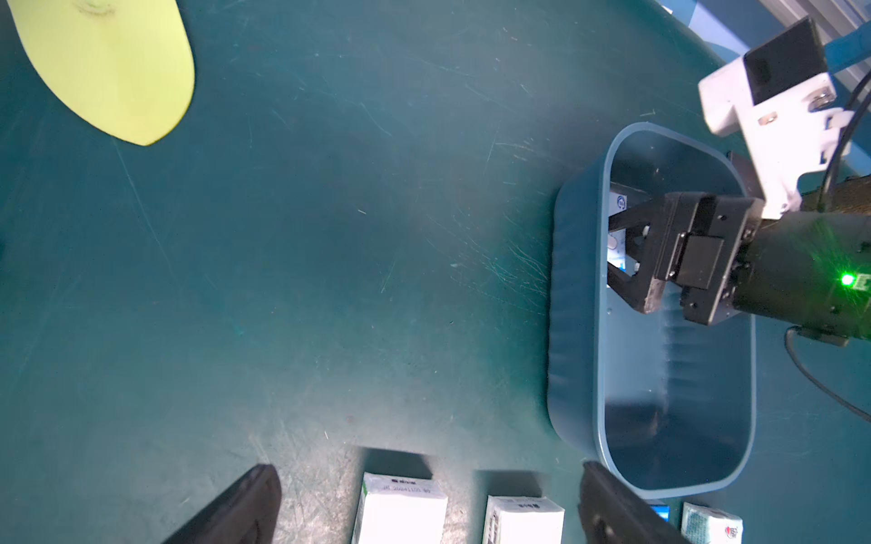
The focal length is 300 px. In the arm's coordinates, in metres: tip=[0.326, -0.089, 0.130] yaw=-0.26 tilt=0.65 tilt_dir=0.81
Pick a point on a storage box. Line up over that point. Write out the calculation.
Storage box: at (403, 505)
Where the gripper would land: (372, 383)
Offset right in the image ≈ 0.015 m
Offset up in the image ≈ -0.062 m
Image right, in the arm's axes = (cos(yaw), sin(yaw)) = (cos(-0.26), sin(-0.26)) = (0.966, -0.257)
Image up, in the arm's axes = (-sin(yaw), cos(yaw)) = (0.257, 0.966)
Move = offset right * image right + offset up * image up = 0.015 * (0.966, -0.257) + (-0.062) * (0.257, 0.966) = (-0.001, -0.064) m
Target = tip + move = (0.326, -0.089) + (-0.001, -0.064) = (0.325, -0.153) m
Distance to move = sqrt((-0.001)^2 + (-0.064)^2) = 0.064 m
Lined up before moving (within 0.02 m)? 0.064 >= 0.02, so no
